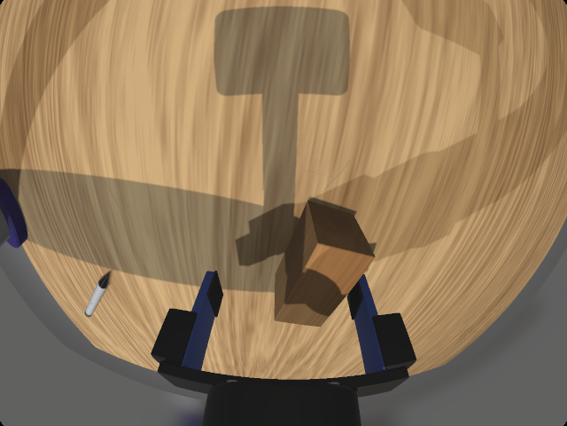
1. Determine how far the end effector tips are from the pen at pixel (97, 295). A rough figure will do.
0.20 m
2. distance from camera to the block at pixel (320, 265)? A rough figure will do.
0.09 m
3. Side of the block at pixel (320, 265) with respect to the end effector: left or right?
Right
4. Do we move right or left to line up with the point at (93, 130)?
Left
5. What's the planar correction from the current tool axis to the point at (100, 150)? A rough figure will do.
0.11 m left, then 0.08 m up
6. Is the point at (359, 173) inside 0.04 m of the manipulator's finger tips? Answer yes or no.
No
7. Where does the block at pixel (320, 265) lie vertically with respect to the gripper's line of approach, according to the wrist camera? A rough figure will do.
0.03 m up
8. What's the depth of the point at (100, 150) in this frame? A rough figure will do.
0.10 m
